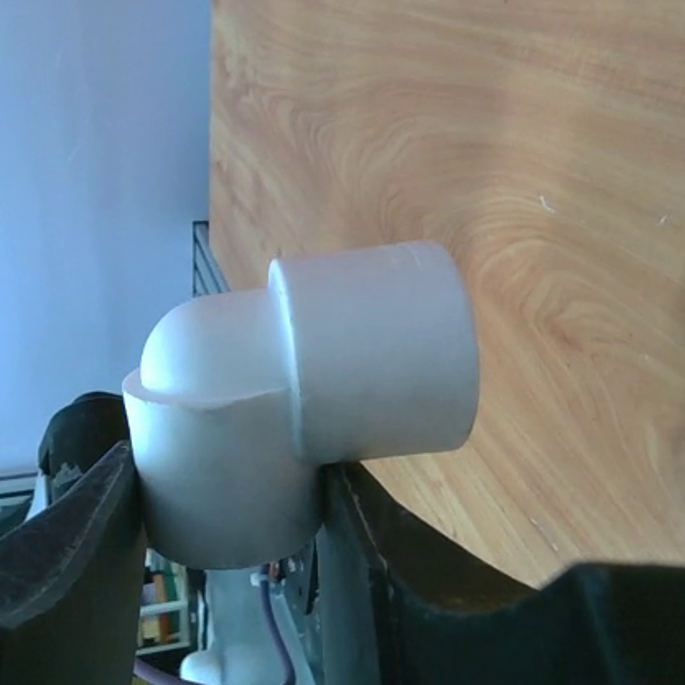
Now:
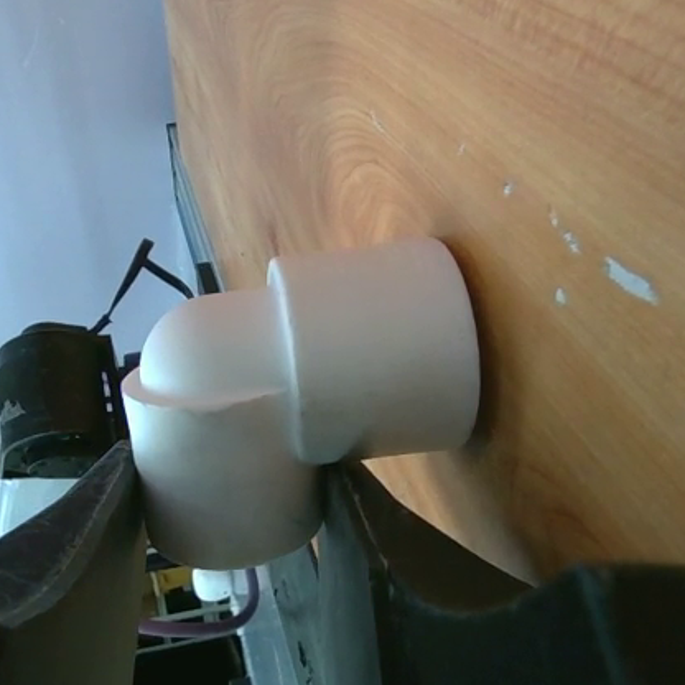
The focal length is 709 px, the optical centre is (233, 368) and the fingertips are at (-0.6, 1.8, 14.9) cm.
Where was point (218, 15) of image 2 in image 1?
[307, 124]
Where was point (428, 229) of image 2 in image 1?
[610, 285]
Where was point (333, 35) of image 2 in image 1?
[491, 139]
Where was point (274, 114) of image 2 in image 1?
[387, 205]
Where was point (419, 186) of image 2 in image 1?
[600, 253]
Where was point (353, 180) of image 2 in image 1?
[504, 254]
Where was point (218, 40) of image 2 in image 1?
[302, 145]
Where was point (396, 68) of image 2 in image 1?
[579, 163]
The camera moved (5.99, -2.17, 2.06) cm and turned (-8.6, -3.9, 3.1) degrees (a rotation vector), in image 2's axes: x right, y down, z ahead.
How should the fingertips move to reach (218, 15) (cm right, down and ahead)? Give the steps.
In image 1: (307, 124)
Lens distortion: small
Without the rotation = (307, 124) rotated by (8.6, 3.9, -3.1) degrees = (346, -11)
Shift in x = 346 - 218 = 128 px
Pixels from centre = 346 - 233 = 113 px
Depth = (focal length × move right - pixels from centre × move ahead) / shift = (709 × 5.99 - 113 × 2.06) / 128 = (4246.91 - 232.78) / 128 = 4014.13 / 128 = 31.4 cm
Right of the camera = (x - centre x) × depth / focal length = (218 - 233) × 31.4 / 709 = -0.7 cm
Down from the camera = (y - centre y) × depth / focal length = (15 - 368) × 31.4 / 709 = -15.6 cm
From the fingertips = (right, down, depth) - fingertips = (-0.7, -15.6, 31.4) - (-0.6, 1.8, 14.9) = (-0.1, -17.4, 16.5) cm
Between the fingers? no
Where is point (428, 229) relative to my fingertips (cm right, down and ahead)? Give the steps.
In image 1: (610, 285)
Lens distortion: small
Without the rotation = (610, 285) rotated by (8.6, 3.9, -3.1) degrees = (680, 145)
Shift in x = 680 - 428 = 252 px
Pixels from centre = 680 - 233 = 447 px
Depth = (focal length × move right - pixels from centre × move ahead) / shift = (709 × 5.99 - 447 × 2.06) / 252 = (4246.91 - 920.82) / 252 = 3326.09 / 252 = 13.2 cm
Right of the camera = (x - centre x) × depth / focal length = (428 - 233) × 13.2 / 709 = 3.6 cm
Down from the camera = (y - centre y) × depth / focal length = (229 - 368) × 13.2 / 709 = -2.6 cm
From the fingertips = (right, down, depth) - fingertips = (3.6, -2.6, 13.2) - (-0.6, 1.8, 14.9) = (4.2, -4.4, -1.7) cm
Between the fingers? no
